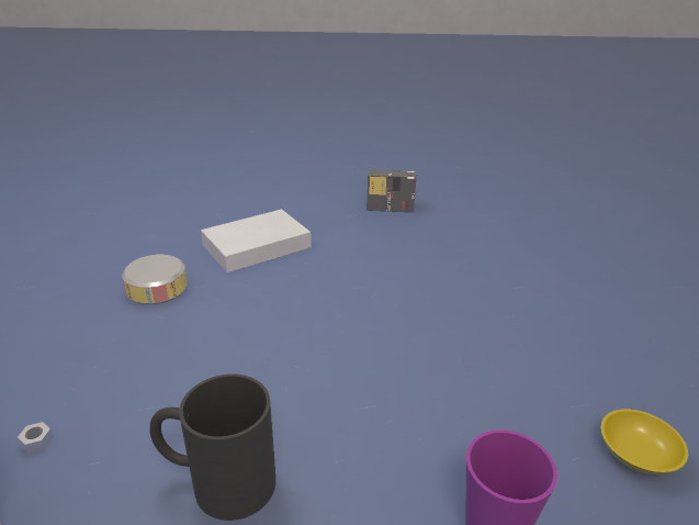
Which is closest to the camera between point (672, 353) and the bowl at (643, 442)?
bowl at (643, 442)
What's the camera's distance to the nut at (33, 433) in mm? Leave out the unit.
569
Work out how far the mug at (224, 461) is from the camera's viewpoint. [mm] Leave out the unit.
458
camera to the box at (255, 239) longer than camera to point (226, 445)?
Yes.
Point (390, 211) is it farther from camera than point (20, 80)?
No.
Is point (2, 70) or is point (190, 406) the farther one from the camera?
point (2, 70)
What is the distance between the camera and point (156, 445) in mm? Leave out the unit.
509
